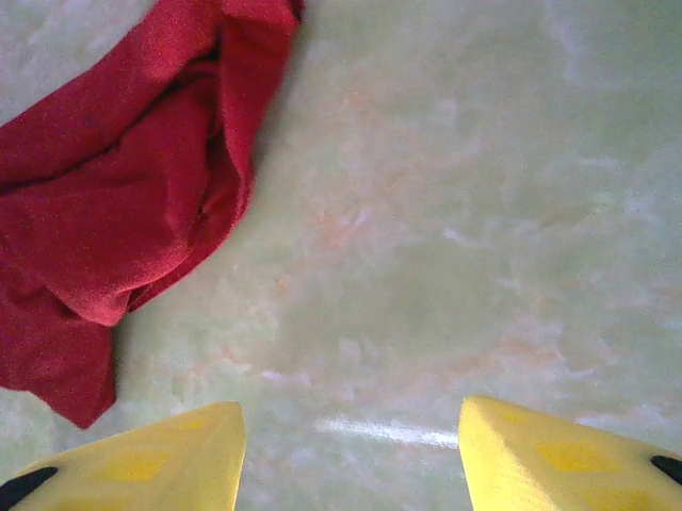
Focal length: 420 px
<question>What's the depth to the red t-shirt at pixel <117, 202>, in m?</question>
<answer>Somewhere near 0.247 meters.</answer>
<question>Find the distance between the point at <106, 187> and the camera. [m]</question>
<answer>Somewhere near 0.255 meters.</answer>
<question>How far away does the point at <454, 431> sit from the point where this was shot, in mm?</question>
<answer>The point at <454, 431> sits about 220 millimeters away.</answer>
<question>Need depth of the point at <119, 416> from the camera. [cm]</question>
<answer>The depth is 32.9 centimeters.</answer>
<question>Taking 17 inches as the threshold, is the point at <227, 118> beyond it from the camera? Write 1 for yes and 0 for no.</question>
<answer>0</answer>
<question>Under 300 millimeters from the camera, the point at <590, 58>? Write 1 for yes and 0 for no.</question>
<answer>1</answer>
